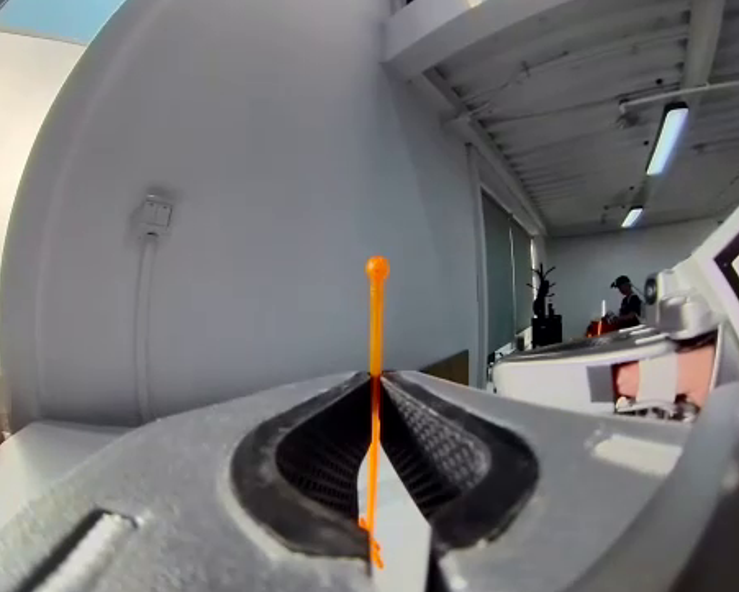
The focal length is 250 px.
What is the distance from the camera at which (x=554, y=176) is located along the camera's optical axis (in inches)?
92.86

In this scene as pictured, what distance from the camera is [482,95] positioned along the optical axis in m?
1.364

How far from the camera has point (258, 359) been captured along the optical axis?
672 mm

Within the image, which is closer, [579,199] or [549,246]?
[579,199]

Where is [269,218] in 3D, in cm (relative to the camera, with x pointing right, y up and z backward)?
(-30.0, 22.3, -68.0)

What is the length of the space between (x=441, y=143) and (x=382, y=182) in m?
0.780

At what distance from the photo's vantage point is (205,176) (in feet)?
1.776

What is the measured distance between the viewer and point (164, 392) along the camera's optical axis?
0.502m

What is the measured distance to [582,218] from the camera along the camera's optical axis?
3.456m

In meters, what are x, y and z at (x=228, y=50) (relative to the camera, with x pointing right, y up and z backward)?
(-0.474, 0.772, -0.496)

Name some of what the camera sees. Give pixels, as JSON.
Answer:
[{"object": "star stick", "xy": [374, 333]}]

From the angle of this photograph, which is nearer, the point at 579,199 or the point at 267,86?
the point at 267,86

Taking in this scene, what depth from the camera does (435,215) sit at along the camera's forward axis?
4.305ft

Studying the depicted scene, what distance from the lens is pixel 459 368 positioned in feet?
4.844

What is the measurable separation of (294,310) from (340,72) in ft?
3.342

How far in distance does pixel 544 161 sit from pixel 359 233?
2.592 metres

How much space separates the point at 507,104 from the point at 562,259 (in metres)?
3.563

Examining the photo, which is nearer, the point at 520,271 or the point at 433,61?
the point at 433,61
